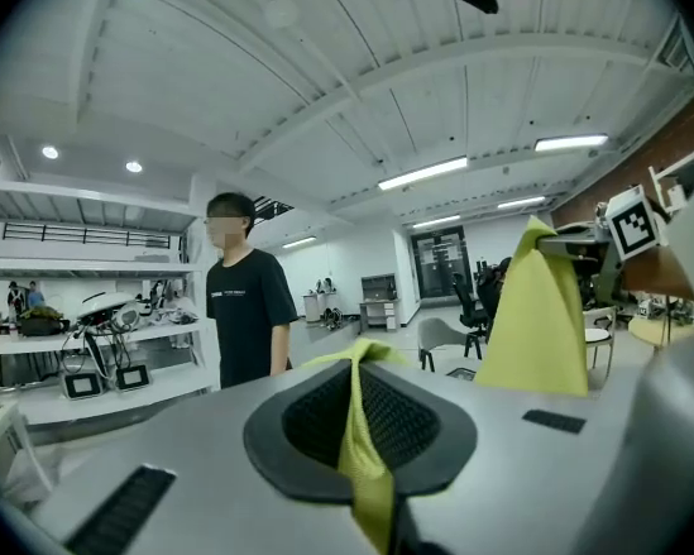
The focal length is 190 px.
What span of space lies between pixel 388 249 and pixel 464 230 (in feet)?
8.705

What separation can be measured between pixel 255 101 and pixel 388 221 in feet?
11.976

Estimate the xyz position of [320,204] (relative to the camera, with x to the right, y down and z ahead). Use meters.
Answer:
(-0.502, -1.374, 3.392)

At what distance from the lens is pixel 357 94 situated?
112.1 centimetres

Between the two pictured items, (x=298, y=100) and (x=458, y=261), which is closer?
(x=298, y=100)

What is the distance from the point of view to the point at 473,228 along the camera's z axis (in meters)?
4.830

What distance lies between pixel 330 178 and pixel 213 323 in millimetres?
2500

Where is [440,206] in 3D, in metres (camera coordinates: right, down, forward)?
(2.377, -1.793, 4.332)

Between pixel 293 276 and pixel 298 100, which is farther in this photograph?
pixel 293 276

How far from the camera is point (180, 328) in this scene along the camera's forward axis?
1.013 metres

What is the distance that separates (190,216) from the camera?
3.831 feet

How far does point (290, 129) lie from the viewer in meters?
1.461

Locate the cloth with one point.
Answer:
(364, 458)

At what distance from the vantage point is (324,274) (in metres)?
5.151

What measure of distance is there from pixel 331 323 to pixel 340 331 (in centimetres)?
31.4

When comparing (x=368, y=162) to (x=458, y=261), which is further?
(x=458, y=261)

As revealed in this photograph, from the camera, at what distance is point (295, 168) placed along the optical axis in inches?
92.82

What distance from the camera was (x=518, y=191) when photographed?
10.920 ft
